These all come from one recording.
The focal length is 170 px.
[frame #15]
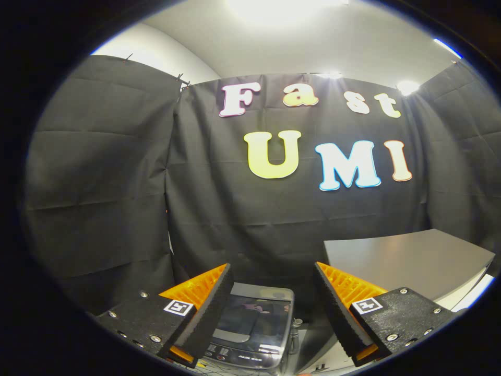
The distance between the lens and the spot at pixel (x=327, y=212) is 83.3 centimeters.
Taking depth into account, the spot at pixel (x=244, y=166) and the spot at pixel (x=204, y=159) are 23.9 centimeters apart.
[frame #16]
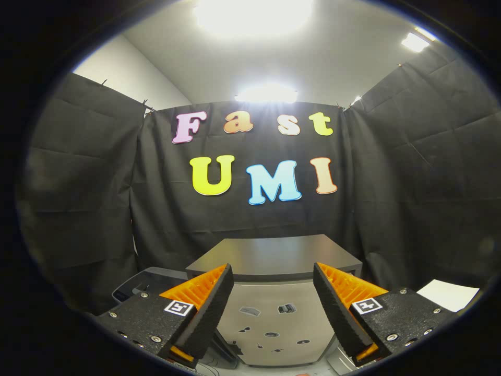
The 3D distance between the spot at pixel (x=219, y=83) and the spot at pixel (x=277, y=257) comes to 319.3 centimeters.
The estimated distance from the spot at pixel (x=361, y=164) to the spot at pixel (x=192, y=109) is 147.0 centimeters.
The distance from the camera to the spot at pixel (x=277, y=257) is 37.8 centimeters.
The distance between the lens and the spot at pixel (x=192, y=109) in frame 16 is 131.7 centimeters.
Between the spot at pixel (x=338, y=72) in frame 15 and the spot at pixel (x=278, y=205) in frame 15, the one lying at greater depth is the spot at pixel (x=338, y=72) in frame 15.
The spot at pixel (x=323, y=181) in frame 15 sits 86.8 centimeters from the camera.
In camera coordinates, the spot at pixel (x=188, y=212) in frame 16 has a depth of 109.0 centimeters.
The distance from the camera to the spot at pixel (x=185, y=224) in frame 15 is 87.7 centimeters.
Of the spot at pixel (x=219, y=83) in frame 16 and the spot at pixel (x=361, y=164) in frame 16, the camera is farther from the spot at pixel (x=219, y=83) in frame 16.
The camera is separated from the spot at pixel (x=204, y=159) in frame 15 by 95.0 centimeters.
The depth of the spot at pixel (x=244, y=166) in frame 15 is 94.0 centimeters.
